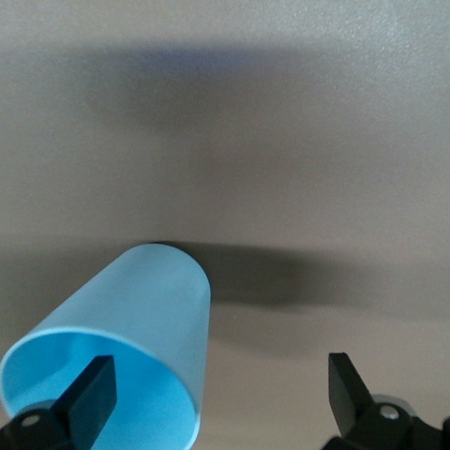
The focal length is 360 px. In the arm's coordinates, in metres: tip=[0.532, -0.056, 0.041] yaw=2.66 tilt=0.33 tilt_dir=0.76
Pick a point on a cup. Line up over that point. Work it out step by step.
Cup: at (124, 362)
Where the gripper would land: (236, 292)
Gap right in the picture ≈ -0.056 m
Gap up in the picture ≈ -0.022 m
Picture right, in the arm's axes = (cos(yaw), sin(yaw)) = (cos(2.66), sin(2.66)) = (-0.886, 0.463)
Picture up, in the arm's axes = (-sin(yaw), cos(yaw)) = (-0.463, -0.886)
Move = gap right · picture right + gap up · picture up = -0.056 · (-0.886, 0.463) + (-0.022) · (-0.463, -0.886) = (0.060, -0.006) m
Target = tip + move = (0.532, -0.056) + (0.060, -0.006) = (0.592, -0.062) m
Length of the move = √(0.060² + (-0.006)²) = 0.060 m
Already lined up (within 0.02 m)? 0.060 ≥ 0.02, so no
